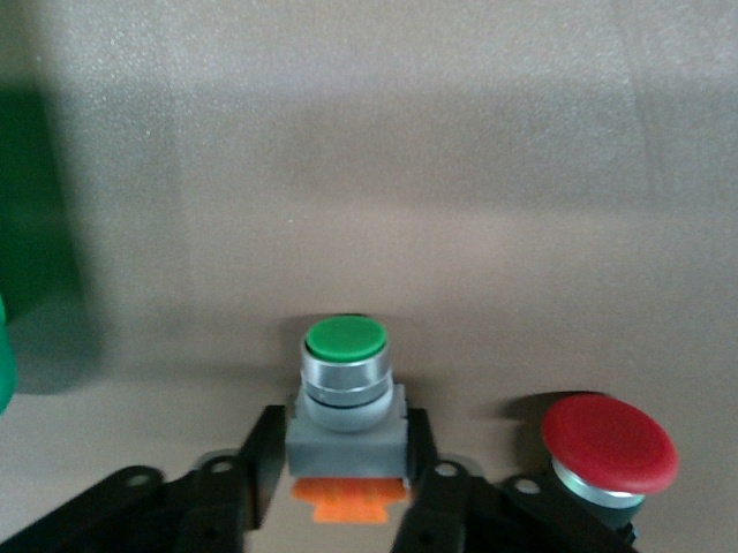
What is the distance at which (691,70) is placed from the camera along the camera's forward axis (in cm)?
11.3

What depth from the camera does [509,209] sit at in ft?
0.422

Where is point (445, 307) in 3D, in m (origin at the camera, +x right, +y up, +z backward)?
(0.023, -0.008, -0.141)

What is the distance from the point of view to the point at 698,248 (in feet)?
0.430

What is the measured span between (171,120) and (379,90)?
0.058 meters

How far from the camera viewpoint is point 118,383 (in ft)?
0.510

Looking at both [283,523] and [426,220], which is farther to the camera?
[283,523]

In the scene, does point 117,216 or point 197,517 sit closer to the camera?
point 197,517

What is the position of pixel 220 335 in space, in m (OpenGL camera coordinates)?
(-0.050, -0.018, -0.148)

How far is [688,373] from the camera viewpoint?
0.485 feet

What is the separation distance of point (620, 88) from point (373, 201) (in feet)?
0.234

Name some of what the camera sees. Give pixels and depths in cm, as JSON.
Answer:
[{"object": "white-bodied green button", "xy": [345, 386], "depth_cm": 12.2}]

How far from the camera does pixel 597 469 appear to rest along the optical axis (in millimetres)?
129

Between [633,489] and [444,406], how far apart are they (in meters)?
0.060

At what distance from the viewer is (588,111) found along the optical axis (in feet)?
0.386

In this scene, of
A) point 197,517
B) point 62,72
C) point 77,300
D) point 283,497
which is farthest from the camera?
point 283,497

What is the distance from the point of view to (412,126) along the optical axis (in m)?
0.121

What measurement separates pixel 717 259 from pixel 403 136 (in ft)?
0.332
